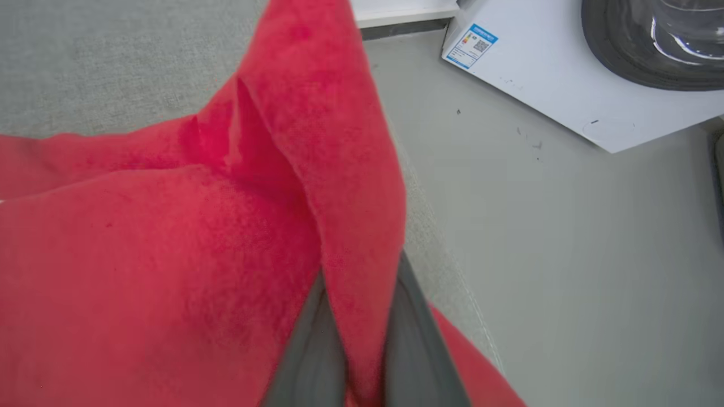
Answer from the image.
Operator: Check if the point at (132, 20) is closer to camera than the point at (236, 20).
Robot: yes
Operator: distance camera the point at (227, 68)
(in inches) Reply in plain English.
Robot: The picture puts the point at (227, 68) at a depth of 6.8 inches.
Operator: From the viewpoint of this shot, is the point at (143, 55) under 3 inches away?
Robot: no
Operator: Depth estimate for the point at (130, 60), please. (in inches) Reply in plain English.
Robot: The range from the camera to the point at (130, 60) is 6.1 inches.
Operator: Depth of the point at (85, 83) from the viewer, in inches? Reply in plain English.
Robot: Measured from the camera, the point at (85, 83) is 5.6 inches away.
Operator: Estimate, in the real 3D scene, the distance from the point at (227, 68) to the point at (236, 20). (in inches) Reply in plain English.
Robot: The real-world distance between the point at (227, 68) and the point at (236, 20) is approximately 1.8 inches.
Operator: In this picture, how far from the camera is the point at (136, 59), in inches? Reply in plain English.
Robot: The point at (136, 59) is at a depth of 6.1 inches.
